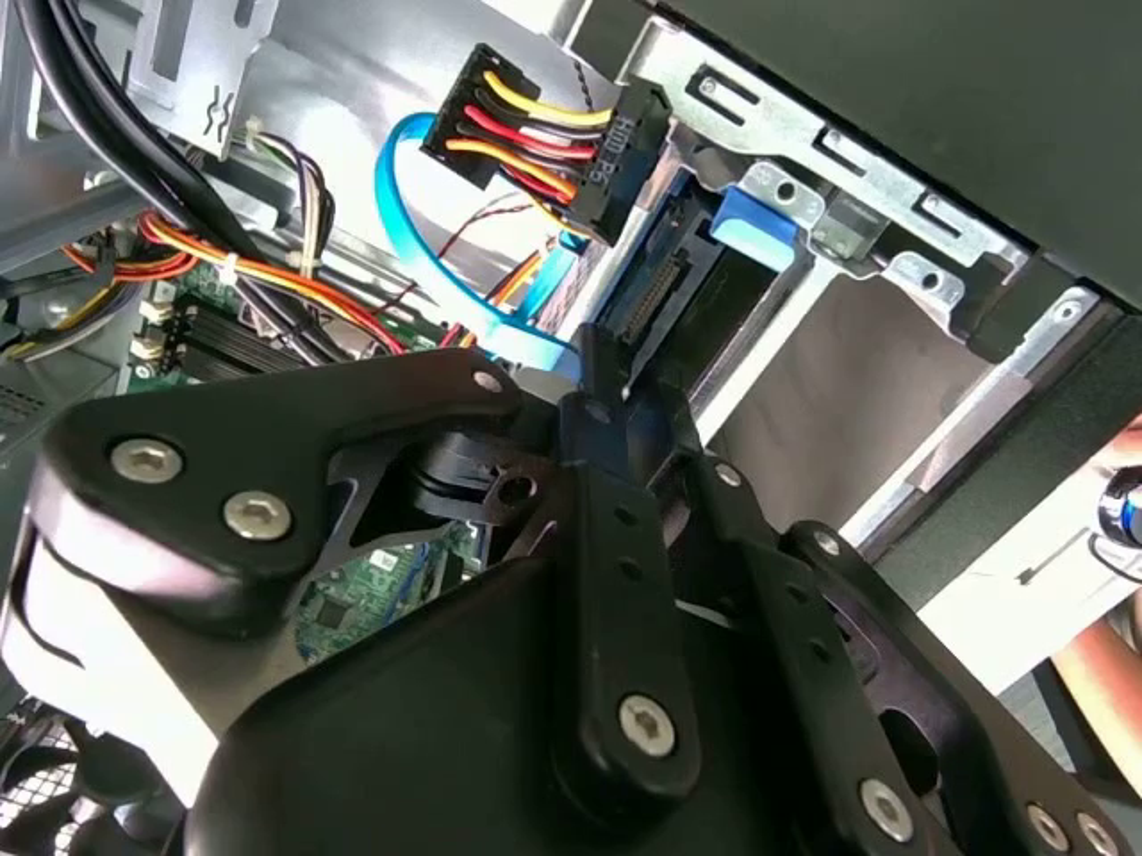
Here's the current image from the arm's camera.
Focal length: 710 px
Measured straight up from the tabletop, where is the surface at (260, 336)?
2.4 cm
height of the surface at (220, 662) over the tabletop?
25.4 cm
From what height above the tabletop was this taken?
29.7 cm
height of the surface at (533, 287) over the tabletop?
7.5 cm
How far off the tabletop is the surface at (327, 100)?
0.0 cm
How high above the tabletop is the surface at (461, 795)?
26.4 cm
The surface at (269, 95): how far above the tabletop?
0.0 cm
